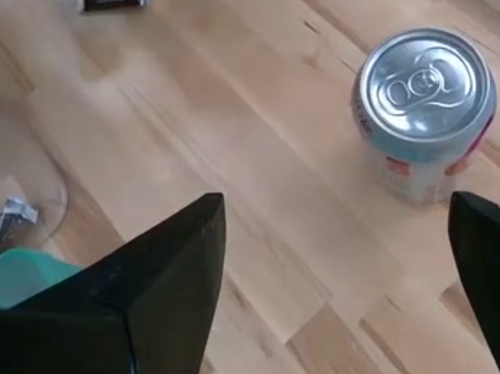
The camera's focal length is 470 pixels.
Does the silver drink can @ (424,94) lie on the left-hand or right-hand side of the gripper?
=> right
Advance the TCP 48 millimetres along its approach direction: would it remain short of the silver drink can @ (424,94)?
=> Yes
